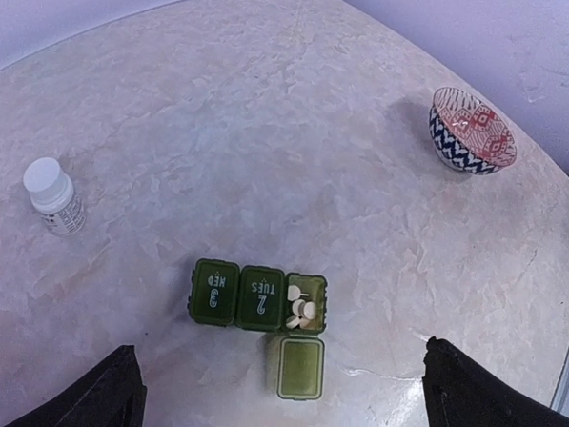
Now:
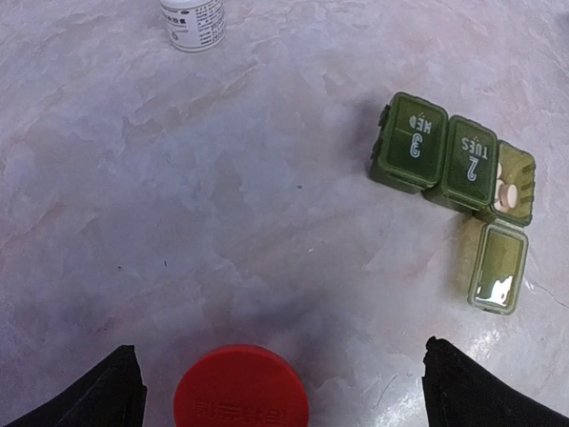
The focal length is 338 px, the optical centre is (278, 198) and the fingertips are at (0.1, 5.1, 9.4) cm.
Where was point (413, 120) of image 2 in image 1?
[210, 279]
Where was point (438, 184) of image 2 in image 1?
[234, 322]
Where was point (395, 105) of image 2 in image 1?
[197, 270]
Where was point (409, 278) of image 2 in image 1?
[234, 384]
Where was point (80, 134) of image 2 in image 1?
[0, 306]
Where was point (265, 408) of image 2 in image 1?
out of view
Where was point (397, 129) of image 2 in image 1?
[199, 288]
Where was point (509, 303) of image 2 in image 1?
[316, 391]
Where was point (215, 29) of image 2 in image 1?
[76, 219]
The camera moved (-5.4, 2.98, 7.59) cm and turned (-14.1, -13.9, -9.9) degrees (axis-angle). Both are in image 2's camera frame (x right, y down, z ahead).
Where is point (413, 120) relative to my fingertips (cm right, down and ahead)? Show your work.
Match in image 1: (210, 279)
Lens distortion: too large to triangulate
Estimated depth ≈ 13.9 cm
Right of the camera ≈ 6.0 cm
Down from the camera ≈ -3.5 cm
Offset = (right, down, depth) - fingertips = (6.0, -3.5, 13.9) - (0.1, 5.1, 9.4) = (5.9, -8.6, 4.5) cm
Is that point where the fingertips would close? no
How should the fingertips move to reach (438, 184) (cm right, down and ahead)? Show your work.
Match in image 1: (234, 322)
Lens distortion: too large to triangulate
Estimated depth ≈ 13.5 cm
Right of the camera ≈ 7.0 cm
Down from the camera ≈ -0.6 cm
Offset = (right, down, depth) - fingertips = (7.0, -0.6, 13.5) - (0.1, 5.1, 9.4) = (6.9, -5.7, 4.1) cm
Is that point where the fingertips would close? no
